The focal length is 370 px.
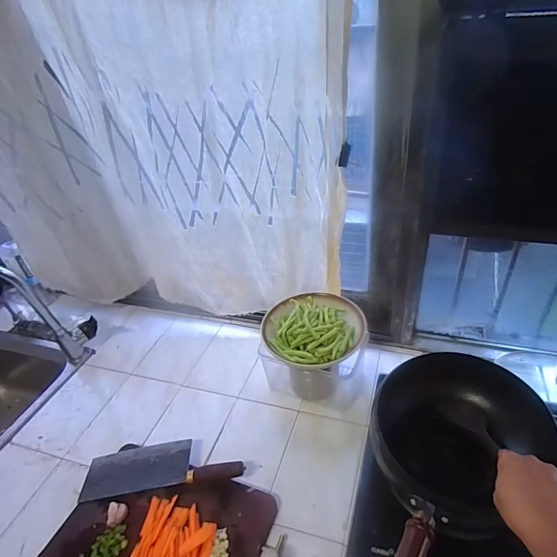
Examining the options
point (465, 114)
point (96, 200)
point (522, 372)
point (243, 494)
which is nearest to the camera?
point (465, 114)

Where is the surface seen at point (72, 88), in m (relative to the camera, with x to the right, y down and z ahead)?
(-0.409, -0.379, 0.798)

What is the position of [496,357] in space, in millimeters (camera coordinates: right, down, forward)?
(513, 185, 824)

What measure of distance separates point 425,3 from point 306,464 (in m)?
0.788

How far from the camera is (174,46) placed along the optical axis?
2.095 ft

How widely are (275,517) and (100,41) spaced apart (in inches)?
35.22

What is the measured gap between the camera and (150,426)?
833mm

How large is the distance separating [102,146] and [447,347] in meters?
0.916

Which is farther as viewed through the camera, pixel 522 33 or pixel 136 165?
pixel 136 165

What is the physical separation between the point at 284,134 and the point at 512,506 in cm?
63.5

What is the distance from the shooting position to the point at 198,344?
102.3 cm

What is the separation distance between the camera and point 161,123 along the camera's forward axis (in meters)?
0.737

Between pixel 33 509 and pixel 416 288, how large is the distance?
866 mm

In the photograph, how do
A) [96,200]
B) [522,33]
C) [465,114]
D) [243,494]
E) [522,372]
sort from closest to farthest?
[522,33]
[465,114]
[243,494]
[522,372]
[96,200]

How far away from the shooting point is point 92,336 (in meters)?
0.989

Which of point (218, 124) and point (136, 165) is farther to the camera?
point (136, 165)

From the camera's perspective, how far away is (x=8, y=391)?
1.181 m

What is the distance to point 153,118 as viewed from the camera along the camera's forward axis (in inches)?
28.90

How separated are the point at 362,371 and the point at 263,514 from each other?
367mm

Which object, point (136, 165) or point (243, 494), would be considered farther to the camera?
point (136, 165)

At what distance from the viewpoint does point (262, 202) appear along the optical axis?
31.51 inches

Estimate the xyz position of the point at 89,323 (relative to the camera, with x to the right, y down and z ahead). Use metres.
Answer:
(-0.464, 0.112, 0.972)

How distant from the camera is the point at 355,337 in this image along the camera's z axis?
0.747 m
